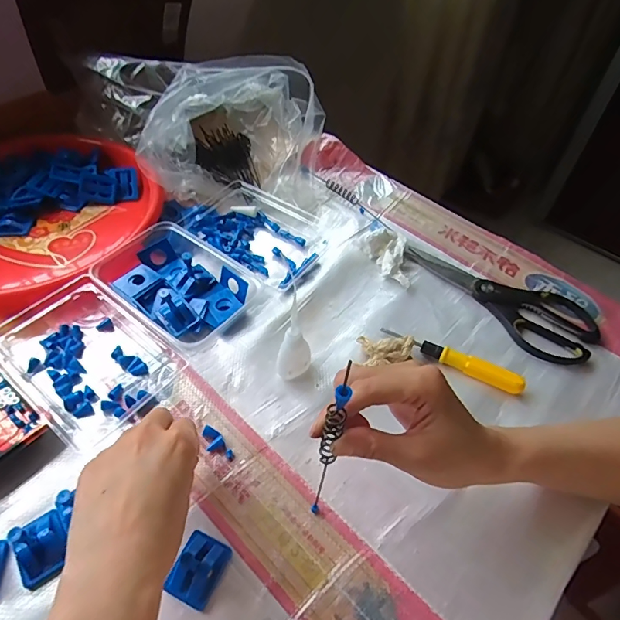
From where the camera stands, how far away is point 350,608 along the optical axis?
12.34 inches

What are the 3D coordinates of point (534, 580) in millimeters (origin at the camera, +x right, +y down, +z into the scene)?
(169, 203, 331)

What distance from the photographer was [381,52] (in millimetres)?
1382

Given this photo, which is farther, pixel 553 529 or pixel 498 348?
pixel 498 348

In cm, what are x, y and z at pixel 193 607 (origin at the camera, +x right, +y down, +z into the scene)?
(-8.2, 21.0, 31.2)

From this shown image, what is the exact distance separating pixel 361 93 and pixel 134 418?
4.727 feet

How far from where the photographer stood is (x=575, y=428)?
33.9cm

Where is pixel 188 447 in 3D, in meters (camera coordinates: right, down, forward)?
(-0.080, 0.091, 0.290)

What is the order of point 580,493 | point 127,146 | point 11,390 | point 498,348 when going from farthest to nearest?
point 127,146
point 498,348
point 11,390
point 580,493

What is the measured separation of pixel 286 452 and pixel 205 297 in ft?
0.633

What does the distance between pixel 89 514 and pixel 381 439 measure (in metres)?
0.177

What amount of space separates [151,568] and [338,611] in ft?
0.484

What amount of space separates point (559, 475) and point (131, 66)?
2.149ft

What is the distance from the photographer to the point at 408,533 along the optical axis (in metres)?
0.347

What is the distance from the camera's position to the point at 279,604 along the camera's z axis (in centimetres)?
31.4

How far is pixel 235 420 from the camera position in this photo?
40.1 centimetres

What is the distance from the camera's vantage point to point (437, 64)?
4.454 feet

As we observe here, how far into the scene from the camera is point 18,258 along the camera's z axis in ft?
1.705

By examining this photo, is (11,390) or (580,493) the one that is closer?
(580,493)

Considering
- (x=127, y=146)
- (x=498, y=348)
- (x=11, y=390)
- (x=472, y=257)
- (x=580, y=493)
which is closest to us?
(x=580, y=493)

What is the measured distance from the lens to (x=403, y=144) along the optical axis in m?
1.683

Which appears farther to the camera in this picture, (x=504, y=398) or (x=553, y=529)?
(x=504, y=398)

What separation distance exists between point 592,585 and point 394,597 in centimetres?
61.1
